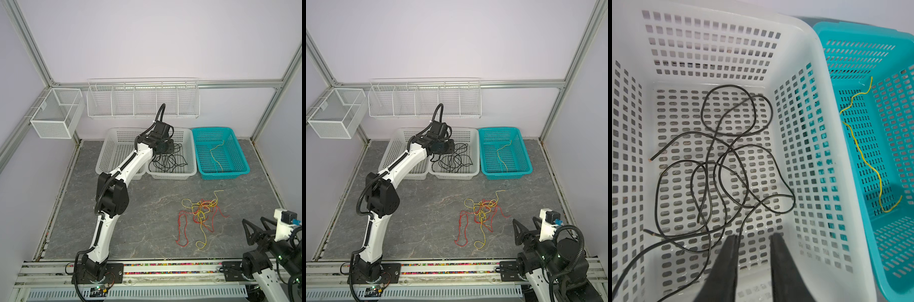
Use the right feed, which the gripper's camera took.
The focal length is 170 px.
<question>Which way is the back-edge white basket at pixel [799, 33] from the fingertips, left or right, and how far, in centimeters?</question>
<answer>right: 6.7 cm</answer>
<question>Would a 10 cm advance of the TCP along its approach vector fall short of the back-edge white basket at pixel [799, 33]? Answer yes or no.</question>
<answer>yes</answer>
